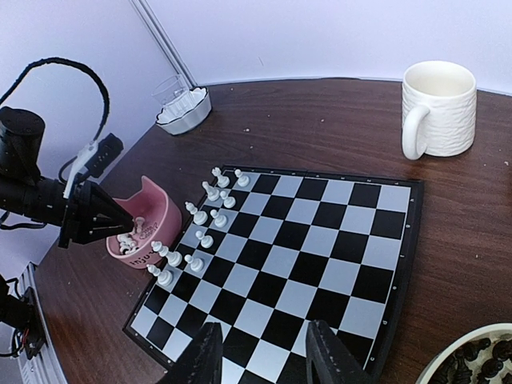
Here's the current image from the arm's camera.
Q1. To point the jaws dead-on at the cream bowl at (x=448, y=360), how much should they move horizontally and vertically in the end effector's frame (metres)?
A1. Right by 0.141 m, then down by 0.088 m

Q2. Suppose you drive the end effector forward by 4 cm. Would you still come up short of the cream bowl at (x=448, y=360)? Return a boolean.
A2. False

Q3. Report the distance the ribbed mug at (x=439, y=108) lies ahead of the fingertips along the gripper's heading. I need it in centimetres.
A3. ~18.9 cm

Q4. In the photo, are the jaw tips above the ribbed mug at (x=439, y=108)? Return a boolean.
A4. False

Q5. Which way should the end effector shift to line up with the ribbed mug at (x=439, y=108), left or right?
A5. Right

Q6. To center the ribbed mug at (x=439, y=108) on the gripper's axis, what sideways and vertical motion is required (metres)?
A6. Right by 0.188 m, then up by 0.072 m

